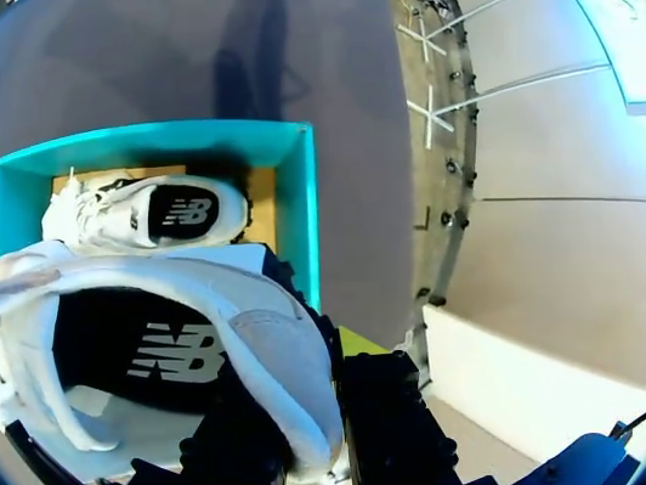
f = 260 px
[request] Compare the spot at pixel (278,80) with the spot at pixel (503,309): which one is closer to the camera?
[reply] the spot at pixel (278,80)
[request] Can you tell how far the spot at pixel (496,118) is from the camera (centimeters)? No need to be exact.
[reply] ~125 centimetres
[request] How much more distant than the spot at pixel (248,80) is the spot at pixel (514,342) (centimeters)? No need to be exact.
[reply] ~47 centimetres
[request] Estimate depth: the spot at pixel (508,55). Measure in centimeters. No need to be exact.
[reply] ~104 centimetres
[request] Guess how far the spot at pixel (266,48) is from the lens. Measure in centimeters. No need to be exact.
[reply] ~31 centimetres
